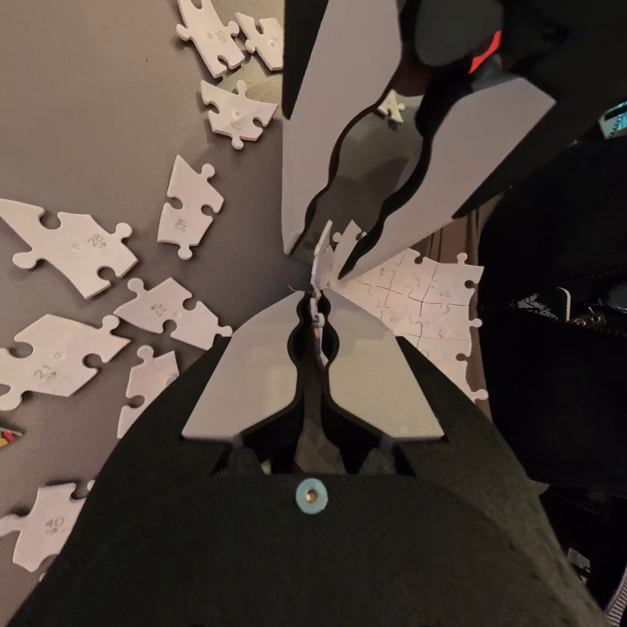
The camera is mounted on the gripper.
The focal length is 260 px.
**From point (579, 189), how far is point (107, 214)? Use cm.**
approximately 35.0cm

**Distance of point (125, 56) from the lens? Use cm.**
approximately 11.2cm

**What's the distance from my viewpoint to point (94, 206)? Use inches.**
approximately 4.1in

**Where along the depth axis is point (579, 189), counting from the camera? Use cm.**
approximately 23.3cm

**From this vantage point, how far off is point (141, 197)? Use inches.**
approximately 4.5in

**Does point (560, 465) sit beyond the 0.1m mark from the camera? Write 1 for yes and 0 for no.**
1

